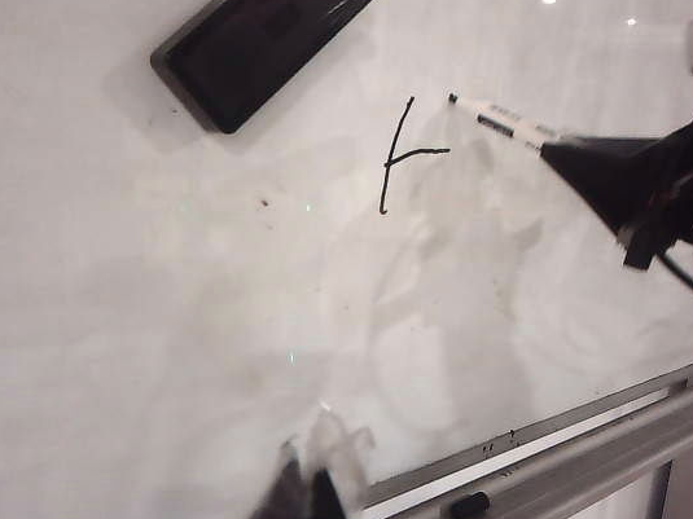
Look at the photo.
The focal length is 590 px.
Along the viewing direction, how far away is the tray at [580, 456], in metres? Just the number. 0.598
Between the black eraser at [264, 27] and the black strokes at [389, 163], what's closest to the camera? black eraser
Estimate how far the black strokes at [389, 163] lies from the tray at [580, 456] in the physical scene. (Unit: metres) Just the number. 0.394
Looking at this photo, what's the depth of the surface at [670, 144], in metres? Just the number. 0.310
